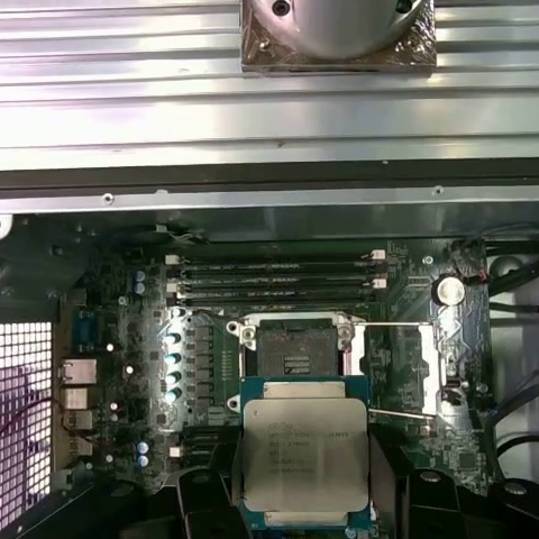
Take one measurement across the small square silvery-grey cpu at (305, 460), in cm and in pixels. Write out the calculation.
Actual size ~ 3.8 cm
Edges: (305, 399), (305, 512)
Apparent size = 512 - 399 = 113 px
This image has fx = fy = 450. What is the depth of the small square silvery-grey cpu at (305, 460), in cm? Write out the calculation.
Distance from the camera = focal length * actual size / apparent size = 450 * 3.8 / 113 = 15.1 cm
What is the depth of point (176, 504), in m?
0.11
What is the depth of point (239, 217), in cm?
27.0
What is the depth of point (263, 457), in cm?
15.4
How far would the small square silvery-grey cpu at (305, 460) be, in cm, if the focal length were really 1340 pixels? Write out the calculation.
Distance from the camera = focal length * actual size / apparent size = 1340 * 3.8 / 113 = 45.1 cm
